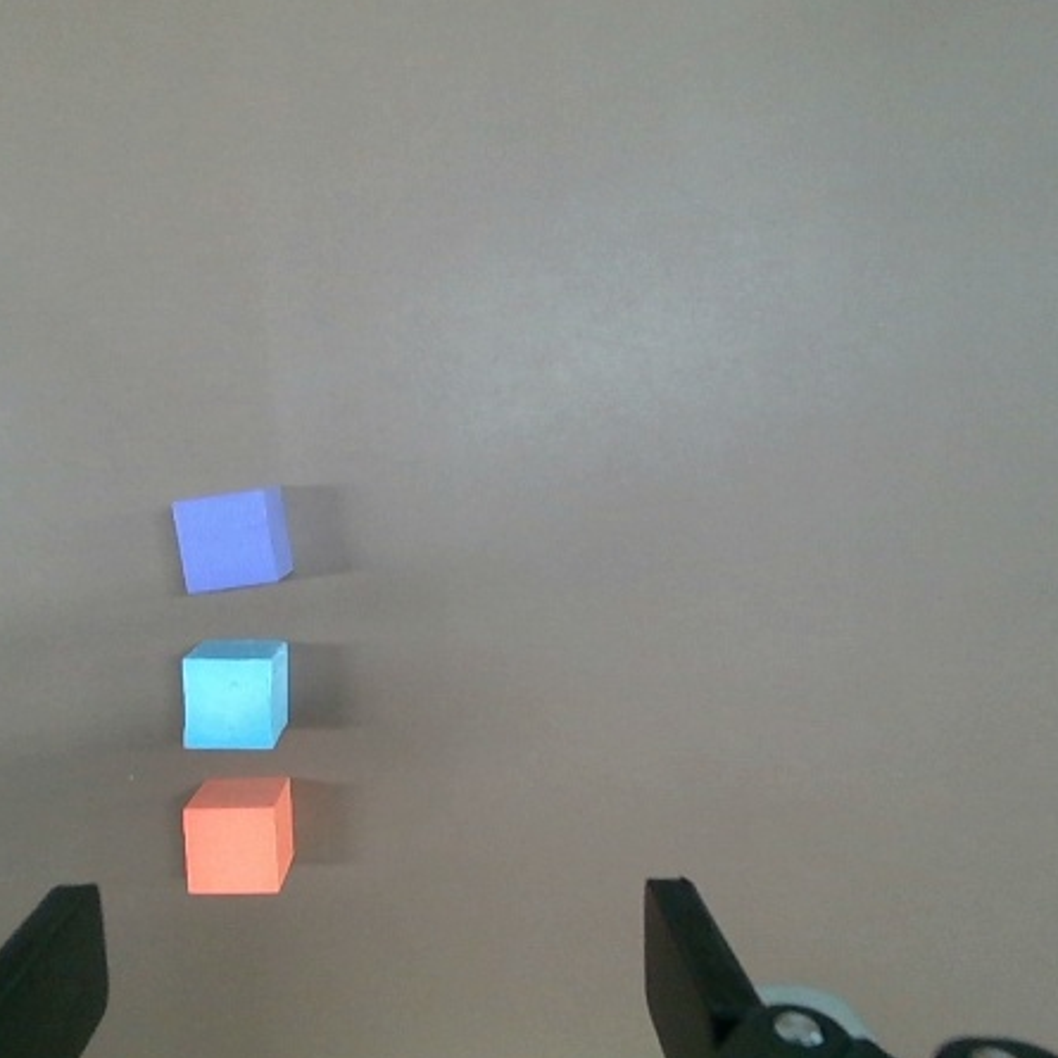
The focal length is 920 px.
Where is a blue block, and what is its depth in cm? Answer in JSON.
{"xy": [231, 536], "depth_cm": 59.4}
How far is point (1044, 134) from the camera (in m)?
0.598
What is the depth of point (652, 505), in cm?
63.9
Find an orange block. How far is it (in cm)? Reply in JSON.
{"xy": [236, 819], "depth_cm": 61.7}
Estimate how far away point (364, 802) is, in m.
0.675
